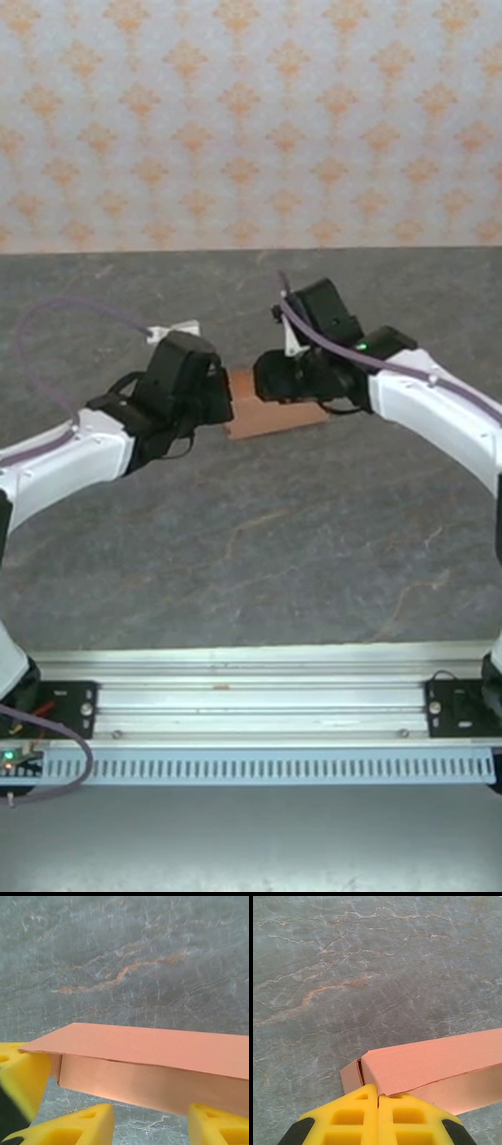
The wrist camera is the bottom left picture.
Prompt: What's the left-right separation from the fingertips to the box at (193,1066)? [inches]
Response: right by 0.7 inches

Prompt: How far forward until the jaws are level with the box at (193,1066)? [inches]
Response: about 0.4 inches

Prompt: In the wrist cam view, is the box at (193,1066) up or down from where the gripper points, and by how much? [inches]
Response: up by 0.7 inches

